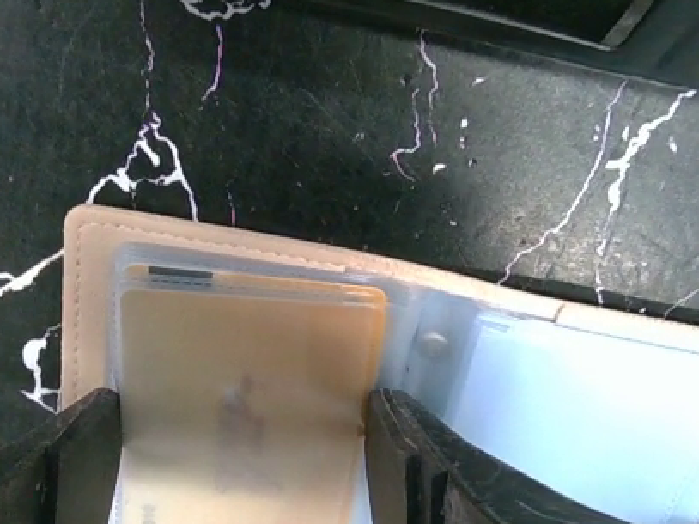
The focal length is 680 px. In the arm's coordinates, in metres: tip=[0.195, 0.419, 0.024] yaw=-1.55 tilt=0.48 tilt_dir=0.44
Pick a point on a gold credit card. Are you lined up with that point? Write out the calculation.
Gold credit card: at (246, 396)
Going straight down, the gripper lands at: (244, 402)
Offset right in the picture ≈ 0.001 m
Offset up in the picture ≈ 0.003 m
Picture right, in the arm's axes = (cos(yaw), sin(yaw)) = (cos(-1.55), sin(-1.55)) = (0.021, -1.000)
Picture up, in the arm's axes = (-sin(yaw), cos(yaw)) = (1.000, 0.021)
Move = offset right × picture right + offset up × picture up = 0.001 × (0.021, -1.000) + 0.003 × (1.000, 0.021) = (0.003, -0.001) m
Target = tip + move = (0.195, 0.419) + (0.003, -0.001) = (0.198, 0.418) m
Length of the move = √(0.003² + (-0.001)²) = 0.003 m
Lined up (within 0.02 m)? 0.003 < 0.02, so yes
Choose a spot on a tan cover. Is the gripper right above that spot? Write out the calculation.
Tan cover: at (86, 296)
Going straight down, the gripper lands at: (244, 402)
Offset right in the picture ≈ -0.035 m
Offset up in the picture ≈ 0.022 m
Picture right, in the arm's axes = (cos(yaw), sin(yaw)) = (cos(-1.55), sin(-1.55)) = (0.021, -1.000)
Picture up, in the arm's axes = (-sin(yaw), cos(yaw)) = (1.000, 0.021)
Move = offset right × picture right + offset up × picture up = -0.035 × (0.021, -1.000) + 0.022 × (1.000, 0.021) = (0.021, 0.035) m
Target = tip + move = (0.195, 0.419) + (0.021, 0.035) = (0.216, 0.454) m
Length of the move = √(0.021² + 0.035²) = 0.041 m
Lined up (within 0.02 m)? 0.041 ≥ 0.02, so no
